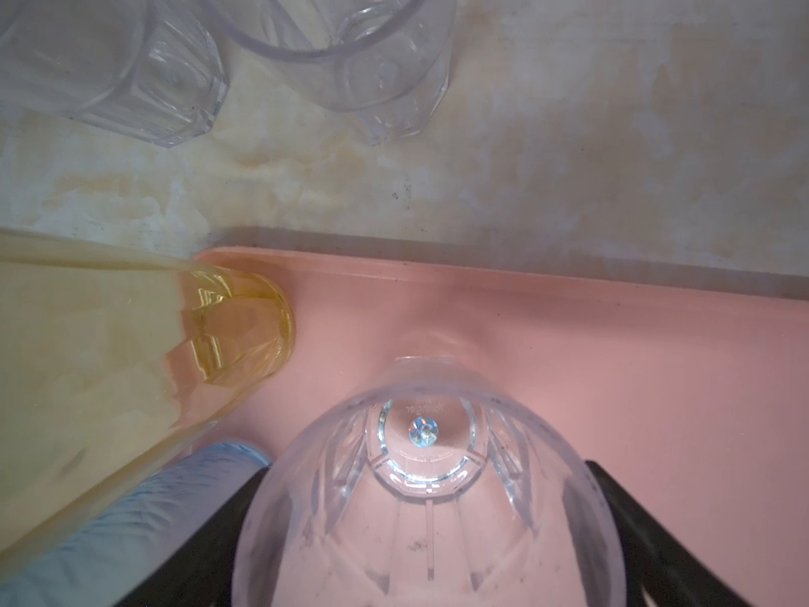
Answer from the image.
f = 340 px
Question: Where's the pink tray seen at [747, 407] relative to the claw, left or right?
Answer: Right.

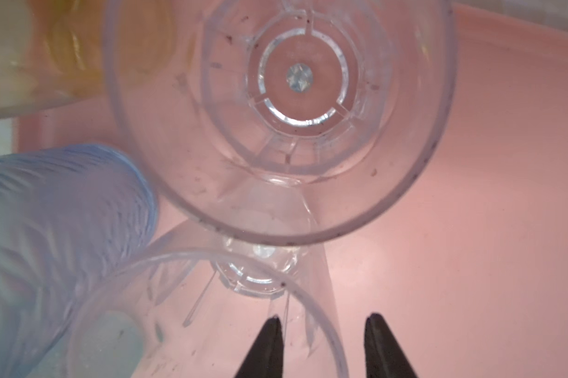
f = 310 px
Question: Where's the pink tray seen at [540, 267] relative to the claw, left or right?
Answer: Right.

